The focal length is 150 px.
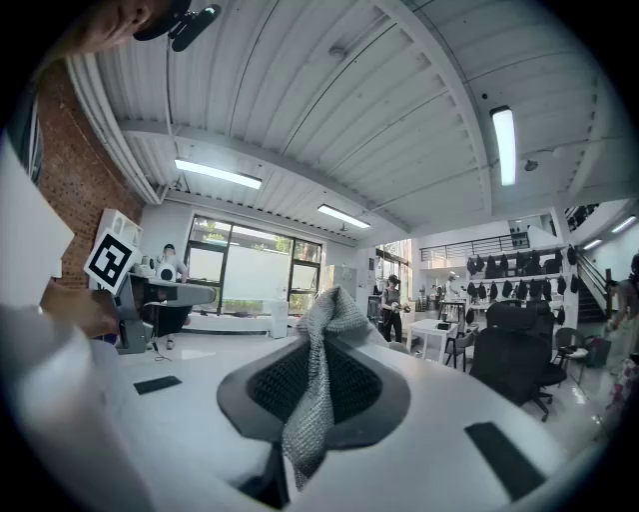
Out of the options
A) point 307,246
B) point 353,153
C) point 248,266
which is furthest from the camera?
point 307,246

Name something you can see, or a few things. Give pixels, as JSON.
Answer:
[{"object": "knitted grey cloth", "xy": [318, 385]}]

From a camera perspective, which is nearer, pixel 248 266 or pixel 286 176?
pixel 286 176

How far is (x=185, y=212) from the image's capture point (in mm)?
2701

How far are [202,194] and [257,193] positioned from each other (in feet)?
4.426

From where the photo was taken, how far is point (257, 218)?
3.383 metres

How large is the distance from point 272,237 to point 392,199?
9.921 feet

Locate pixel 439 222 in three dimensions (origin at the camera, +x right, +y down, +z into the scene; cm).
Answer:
(277.5, -87.2, 290.2)

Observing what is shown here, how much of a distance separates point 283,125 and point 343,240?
3747mm

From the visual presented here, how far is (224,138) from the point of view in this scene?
4.466 feet

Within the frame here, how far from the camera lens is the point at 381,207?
2.591 m

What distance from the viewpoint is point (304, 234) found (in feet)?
13.776

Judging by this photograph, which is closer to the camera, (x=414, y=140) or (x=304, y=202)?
(x=414, y=140)

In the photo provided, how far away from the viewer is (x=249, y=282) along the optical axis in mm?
3525

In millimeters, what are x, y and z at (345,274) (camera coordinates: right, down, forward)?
(754, 400, 4227)

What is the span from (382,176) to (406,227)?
194.7 cm

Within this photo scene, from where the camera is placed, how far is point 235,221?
3.332 m

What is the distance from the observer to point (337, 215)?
2627 millimetres
